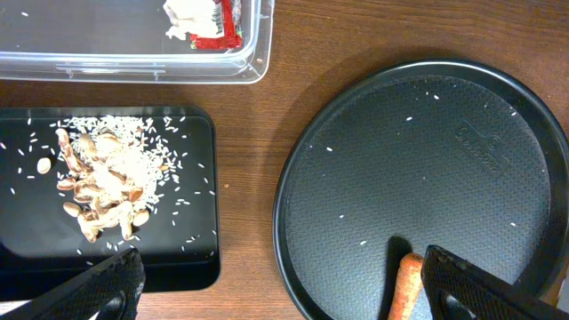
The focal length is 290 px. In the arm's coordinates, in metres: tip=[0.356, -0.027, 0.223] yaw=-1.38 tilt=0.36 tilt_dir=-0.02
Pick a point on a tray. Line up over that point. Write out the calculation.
Tray: at (42, 239)
Going straight down, the gripper lands at: (268, 170)
Gap right in the image: about -0.244 m
Gap up in the image: about -0.074 m
Image right, in the arm's axes = (cos(yaw), sin(yaw)) = (cos(-1.38), sin(-1.38)) = (0.190, -0.982)
Image up, in the arm's axes = (-sin(yaw), cos(yaw)) = (0.982, 0.190)
Move = gap right * image right + gap up * image up = -0.244 * (0.190, -0.982) + (-0.074) * (0.982, 0.190) = (-0.119, 0.226) m
Target = tip + move = (0.356, -0.027) + (-0.119, 0.226) = (0.237, 0.199) m
Length of the move = sqrt((-0.119)^2 + 0.226^2) = 0.255 m
Lined up before moving (within 0.02 m)? 0.255 >= 0.02, so no
